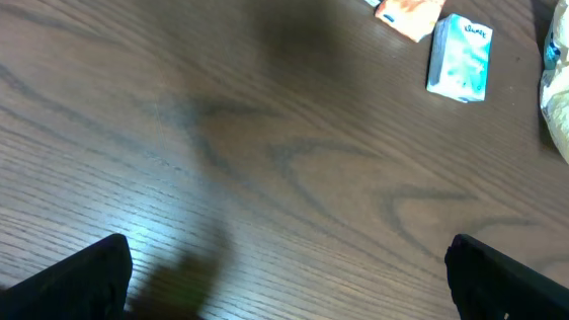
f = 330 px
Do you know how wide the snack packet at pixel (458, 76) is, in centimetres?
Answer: 5.4cm
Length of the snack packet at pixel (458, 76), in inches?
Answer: It's about 3.0in long.
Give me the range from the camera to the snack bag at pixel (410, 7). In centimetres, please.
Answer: Somewhere near 30.1cm.
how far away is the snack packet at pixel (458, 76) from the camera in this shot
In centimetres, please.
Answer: I'd estimate 30.7cm.
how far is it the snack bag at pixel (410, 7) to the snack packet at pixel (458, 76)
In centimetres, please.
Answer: It's about 7.8cm.
